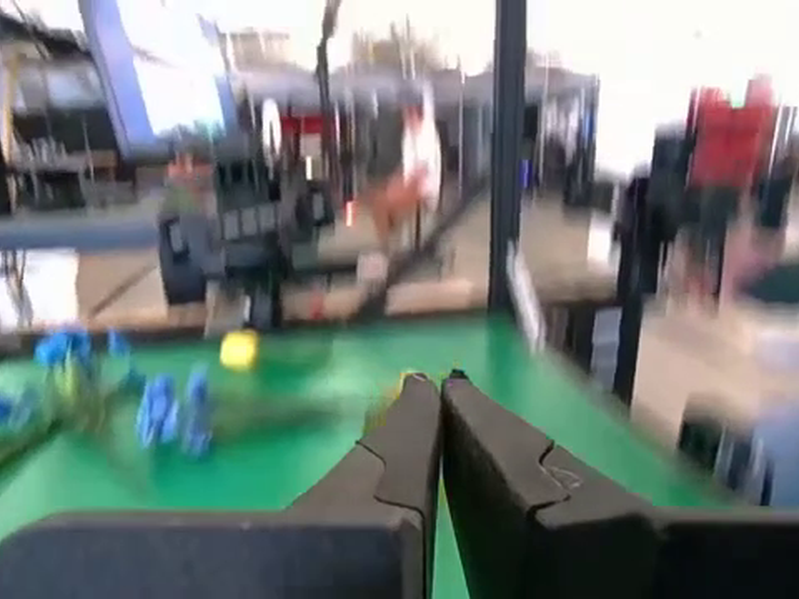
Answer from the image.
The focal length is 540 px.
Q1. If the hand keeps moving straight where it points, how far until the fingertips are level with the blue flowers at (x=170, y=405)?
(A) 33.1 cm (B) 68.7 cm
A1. (A) 33.1 cm

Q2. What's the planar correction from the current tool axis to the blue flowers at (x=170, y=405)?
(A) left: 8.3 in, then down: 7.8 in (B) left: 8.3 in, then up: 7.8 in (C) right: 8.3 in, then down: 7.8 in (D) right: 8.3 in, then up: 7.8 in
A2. (A) left: 8.3 in, then down: 7.8 in

